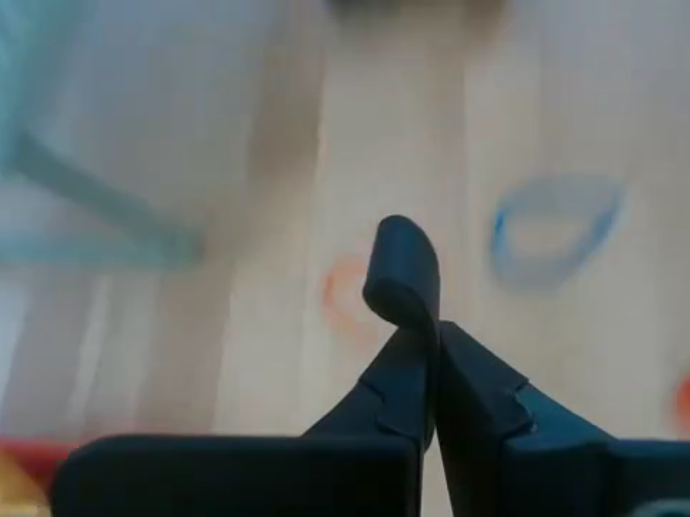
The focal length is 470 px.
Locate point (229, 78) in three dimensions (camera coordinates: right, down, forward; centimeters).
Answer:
(-8.0, -12.6, 33.1)

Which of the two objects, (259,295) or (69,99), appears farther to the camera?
(69,99)

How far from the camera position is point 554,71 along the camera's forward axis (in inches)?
10.70

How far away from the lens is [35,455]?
0.229 m

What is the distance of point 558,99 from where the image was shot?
0.871 ft

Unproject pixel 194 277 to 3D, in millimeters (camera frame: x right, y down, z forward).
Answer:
(-90, 12, 290)

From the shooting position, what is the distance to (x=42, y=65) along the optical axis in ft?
0.602

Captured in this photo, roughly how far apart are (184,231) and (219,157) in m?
0.054

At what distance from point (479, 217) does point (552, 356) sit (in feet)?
0.276

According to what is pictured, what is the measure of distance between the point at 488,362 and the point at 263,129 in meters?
0.263

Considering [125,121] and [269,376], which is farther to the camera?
[125,121]

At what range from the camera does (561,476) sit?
0.137 feet

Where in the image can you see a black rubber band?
(400, 266)

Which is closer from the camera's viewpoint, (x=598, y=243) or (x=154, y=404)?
(x=598, y=243)

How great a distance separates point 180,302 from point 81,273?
0.076 metres

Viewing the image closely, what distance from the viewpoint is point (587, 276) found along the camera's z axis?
0.762 feet

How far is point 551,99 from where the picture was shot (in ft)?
0.875

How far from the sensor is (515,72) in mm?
278
